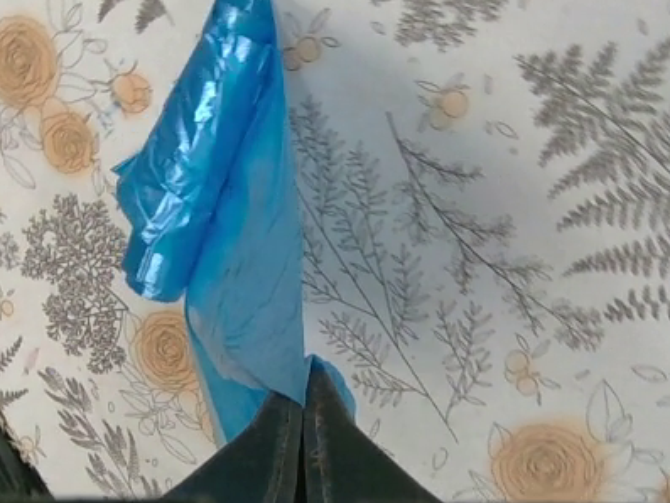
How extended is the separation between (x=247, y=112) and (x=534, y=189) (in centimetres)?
11.2

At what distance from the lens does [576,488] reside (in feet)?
0.89

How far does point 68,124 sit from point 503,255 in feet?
0.65

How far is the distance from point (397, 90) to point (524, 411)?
139 millimetres

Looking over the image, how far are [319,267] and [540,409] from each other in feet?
0.35

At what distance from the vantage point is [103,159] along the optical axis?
297 mm

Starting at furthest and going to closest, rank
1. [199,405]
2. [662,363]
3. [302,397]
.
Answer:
[199,405]
[662,363]
[302,397]

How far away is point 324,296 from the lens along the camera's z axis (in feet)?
0.93

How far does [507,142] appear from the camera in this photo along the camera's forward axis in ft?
0.84

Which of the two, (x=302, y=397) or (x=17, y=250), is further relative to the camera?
(x=17, y=250)

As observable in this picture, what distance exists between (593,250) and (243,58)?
0.491 feet

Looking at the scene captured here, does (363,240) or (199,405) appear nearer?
(363,240)

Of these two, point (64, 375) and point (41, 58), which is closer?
point (41, 58)

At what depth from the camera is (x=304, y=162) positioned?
0.907ft

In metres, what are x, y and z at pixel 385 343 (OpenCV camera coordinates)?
(0.021, 0.039, 0.280)

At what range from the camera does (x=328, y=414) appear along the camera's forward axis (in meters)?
0.11

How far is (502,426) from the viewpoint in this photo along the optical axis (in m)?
0.28

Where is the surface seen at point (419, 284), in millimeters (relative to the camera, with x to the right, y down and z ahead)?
(34, 14, 273)

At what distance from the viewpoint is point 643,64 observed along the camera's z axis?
0.24 meters

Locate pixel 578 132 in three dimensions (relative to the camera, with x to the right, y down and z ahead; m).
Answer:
(0.090, -0.044, 0.251)

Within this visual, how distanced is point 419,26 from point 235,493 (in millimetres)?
217

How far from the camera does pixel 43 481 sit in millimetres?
339

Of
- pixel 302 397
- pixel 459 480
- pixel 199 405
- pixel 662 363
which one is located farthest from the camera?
pixel 199 405
